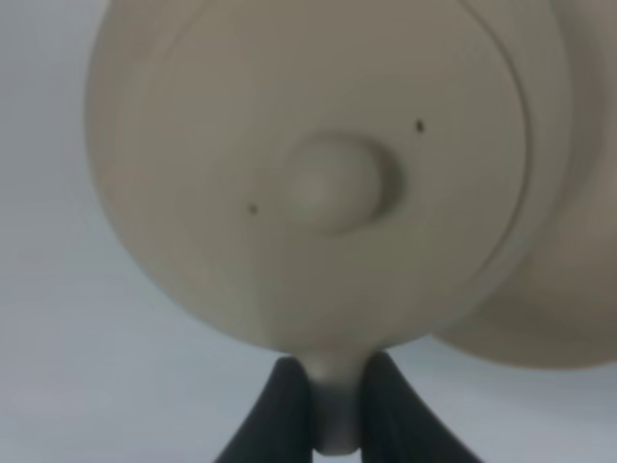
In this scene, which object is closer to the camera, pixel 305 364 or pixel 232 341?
pixel 305 364

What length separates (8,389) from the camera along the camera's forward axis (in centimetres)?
22.3

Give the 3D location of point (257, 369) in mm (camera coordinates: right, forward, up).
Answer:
(-19, 211, -49)

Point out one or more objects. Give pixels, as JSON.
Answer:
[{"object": "flat round tan plate", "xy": [569, 309]}]

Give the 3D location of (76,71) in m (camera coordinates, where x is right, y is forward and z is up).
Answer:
(-0.068, 0.172, 0.047)

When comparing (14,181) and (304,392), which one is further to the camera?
(14,181)

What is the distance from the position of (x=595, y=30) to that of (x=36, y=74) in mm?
154

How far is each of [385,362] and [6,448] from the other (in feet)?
0.639

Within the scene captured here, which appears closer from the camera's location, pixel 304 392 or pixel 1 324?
pixel 304 392

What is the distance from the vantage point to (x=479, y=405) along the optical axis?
8.19 inches

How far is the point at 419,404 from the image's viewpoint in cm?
9.1

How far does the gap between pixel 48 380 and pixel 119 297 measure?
0.048 meters

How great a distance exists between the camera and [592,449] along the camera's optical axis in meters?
0.211

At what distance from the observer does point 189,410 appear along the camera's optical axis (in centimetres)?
22.1

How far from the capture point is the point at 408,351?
0.202 metres

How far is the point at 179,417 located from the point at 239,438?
146 millimetres

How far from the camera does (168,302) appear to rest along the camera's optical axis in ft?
0.663

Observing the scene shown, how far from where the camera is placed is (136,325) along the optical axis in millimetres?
207
